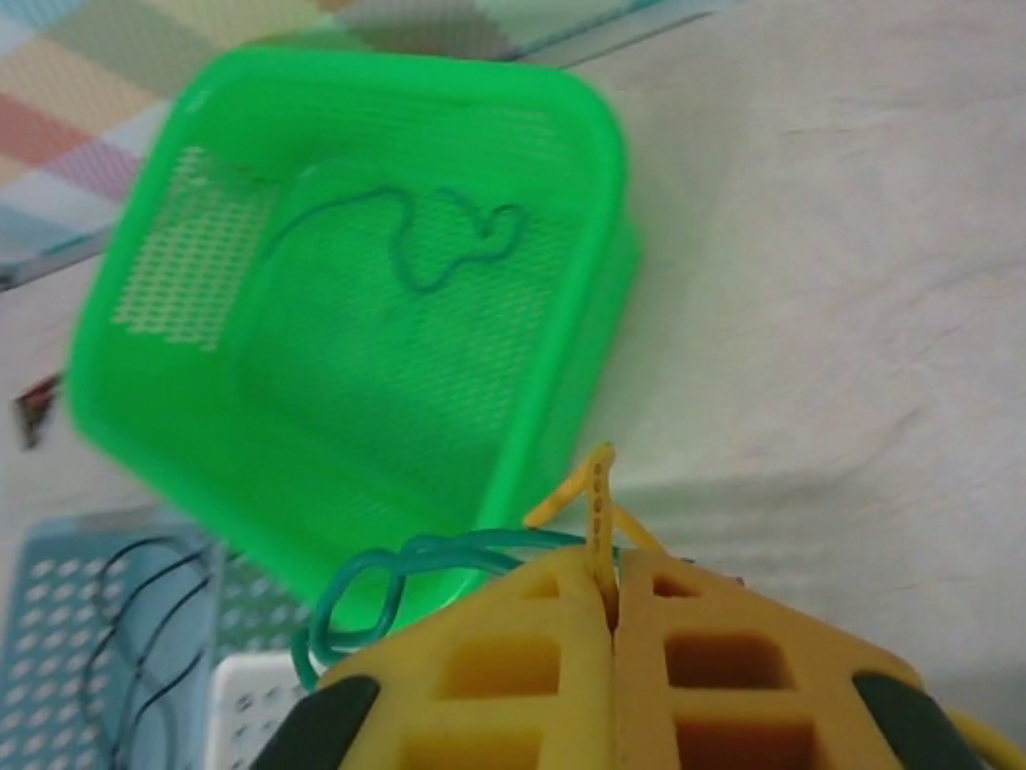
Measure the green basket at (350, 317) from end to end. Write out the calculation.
Physical span ≈ 26.1 cm
Edges: (263, 564), (440, 61)
Span in the image = √((440 − 263)² + (564 − 61)²) = 533 px
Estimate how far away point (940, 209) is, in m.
0.35
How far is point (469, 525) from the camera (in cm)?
41.6
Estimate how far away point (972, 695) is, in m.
0.29
